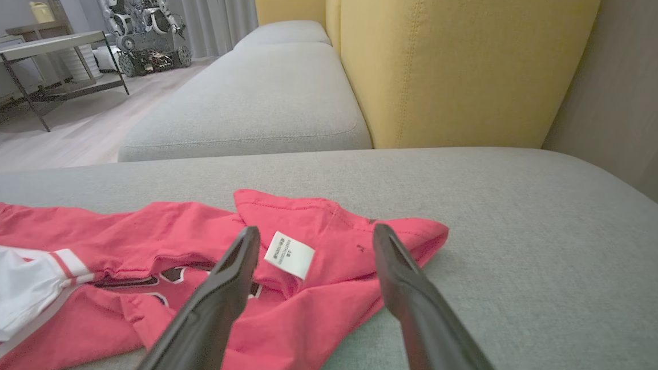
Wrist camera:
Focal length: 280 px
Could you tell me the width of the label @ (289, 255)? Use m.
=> It measures about 0.031 m.
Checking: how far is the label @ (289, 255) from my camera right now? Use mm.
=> 197 mm from the camera.
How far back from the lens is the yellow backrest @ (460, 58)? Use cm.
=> It's 42.4 cm away.
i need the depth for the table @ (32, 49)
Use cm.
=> The depth is 149.9 cm.
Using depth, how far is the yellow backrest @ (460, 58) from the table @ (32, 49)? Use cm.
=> Approximately 221.3 cm.
